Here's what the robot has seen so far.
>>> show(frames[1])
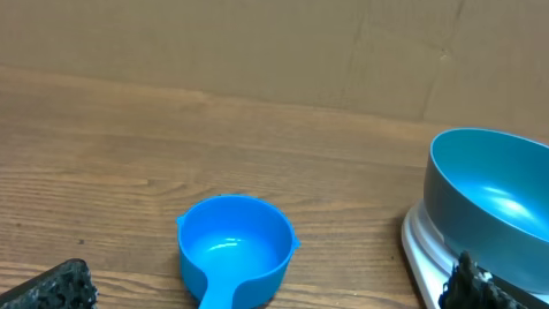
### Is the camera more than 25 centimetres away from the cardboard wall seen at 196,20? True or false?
True

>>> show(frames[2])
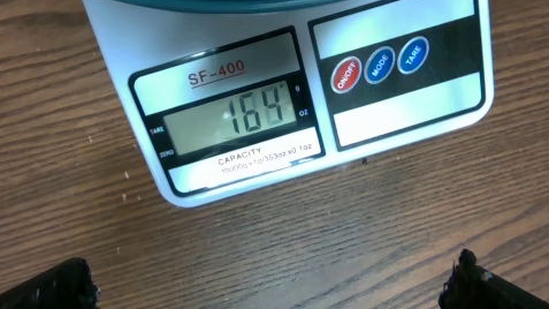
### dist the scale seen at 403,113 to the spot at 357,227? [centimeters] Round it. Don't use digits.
Six centimetres

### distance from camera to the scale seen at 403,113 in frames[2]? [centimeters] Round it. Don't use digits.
Sixteen centimetres

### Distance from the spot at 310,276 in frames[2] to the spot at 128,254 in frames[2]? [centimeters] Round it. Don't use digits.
Nine centimetres

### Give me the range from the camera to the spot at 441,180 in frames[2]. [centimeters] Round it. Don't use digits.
Nineteen centimetres

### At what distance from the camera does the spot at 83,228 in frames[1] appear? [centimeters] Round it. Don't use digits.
Thirty-two centimetres

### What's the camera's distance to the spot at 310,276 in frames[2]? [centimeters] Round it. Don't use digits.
Nineteen centimetres

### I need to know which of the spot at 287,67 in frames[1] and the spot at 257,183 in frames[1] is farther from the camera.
The spot at 287,67 in frames[1]

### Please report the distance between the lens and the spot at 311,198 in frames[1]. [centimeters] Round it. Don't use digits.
Forty-one centimetres

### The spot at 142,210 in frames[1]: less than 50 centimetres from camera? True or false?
True

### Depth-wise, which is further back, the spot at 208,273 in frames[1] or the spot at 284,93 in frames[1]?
The spot at 284,93 in frames[1]

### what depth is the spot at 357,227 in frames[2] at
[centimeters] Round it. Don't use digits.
Nineteen centimetres

